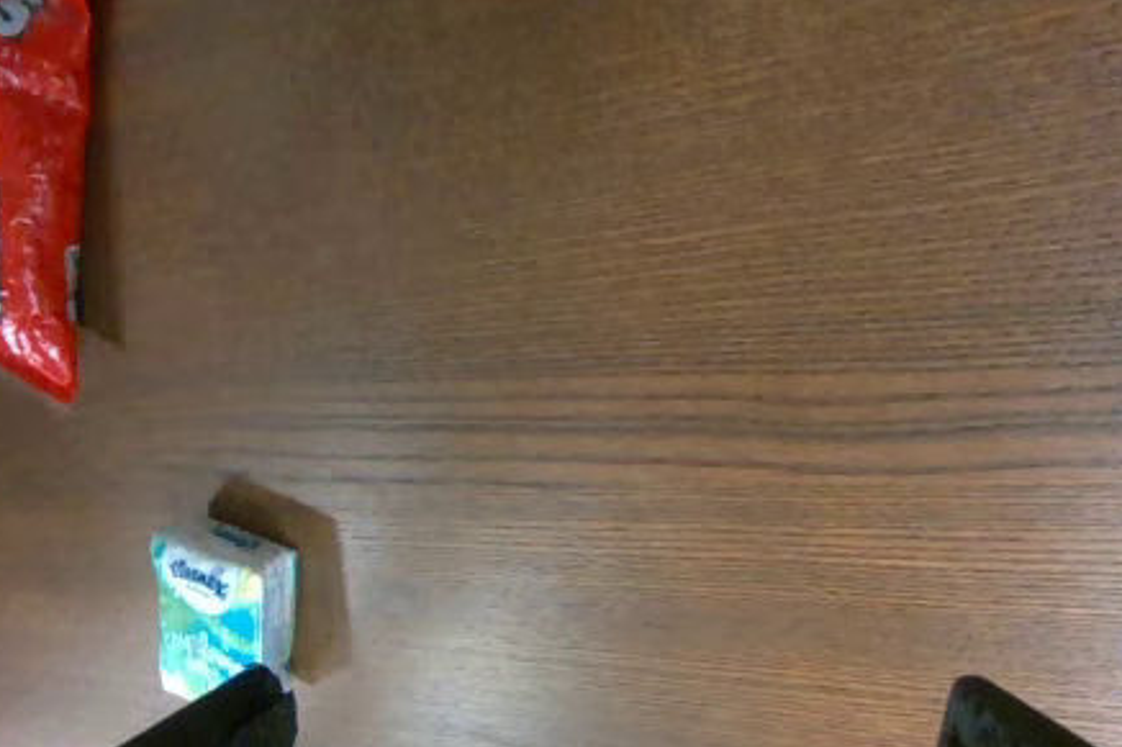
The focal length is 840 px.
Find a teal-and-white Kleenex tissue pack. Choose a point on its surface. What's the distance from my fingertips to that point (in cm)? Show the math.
Where the fingertips would meet: pixel (609, 717), depth ~ 9.5 cm
Teal-and-white Kleenex tissue pack: pixel (227, 571), depth ~ 31.1 cm
Ahead = object depth - fingertip depth = 31.1 - 9.5 = 21.6 cm
Right of the fingertips ~ -14.4 cm
Down from the fingertips ~ 2.5 cm
Total distance = sqrt(ahead**2 + right**2 + down**2) = sqrt(21.6**2 + (-14.4)**2 + 2.5**2) = 26.1 cm
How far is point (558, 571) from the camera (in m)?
0.28
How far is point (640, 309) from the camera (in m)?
0.23
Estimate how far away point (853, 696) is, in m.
0.25
